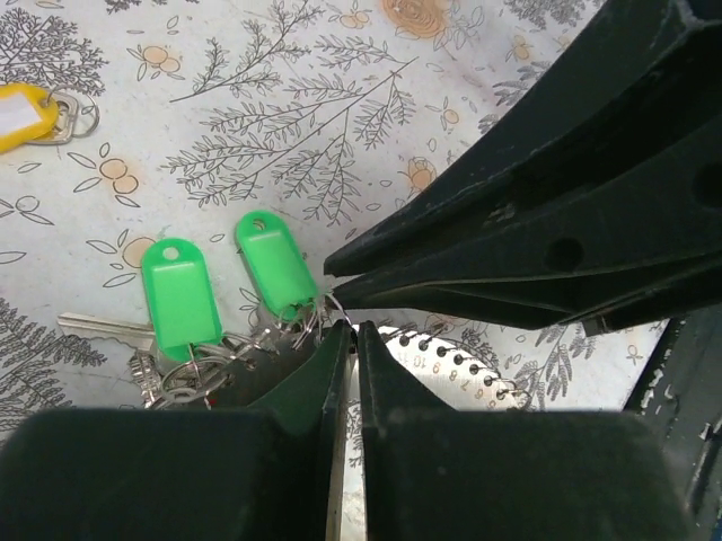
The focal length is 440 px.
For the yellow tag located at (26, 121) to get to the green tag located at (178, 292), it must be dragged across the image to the right.
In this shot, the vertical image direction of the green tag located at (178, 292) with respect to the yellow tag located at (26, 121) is down.
